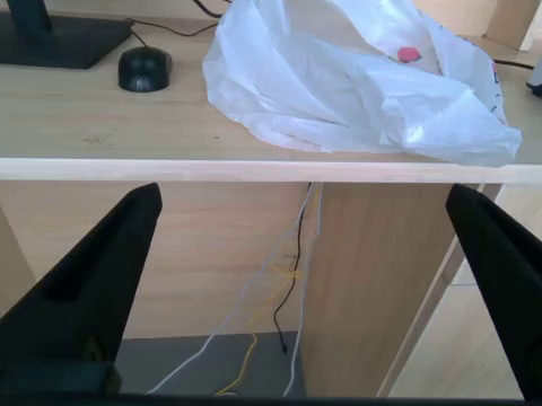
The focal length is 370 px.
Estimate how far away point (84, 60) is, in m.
0.405
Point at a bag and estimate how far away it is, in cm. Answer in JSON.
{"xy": [341, 74], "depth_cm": 24.1}
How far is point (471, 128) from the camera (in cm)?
22.5
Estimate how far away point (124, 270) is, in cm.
9.9
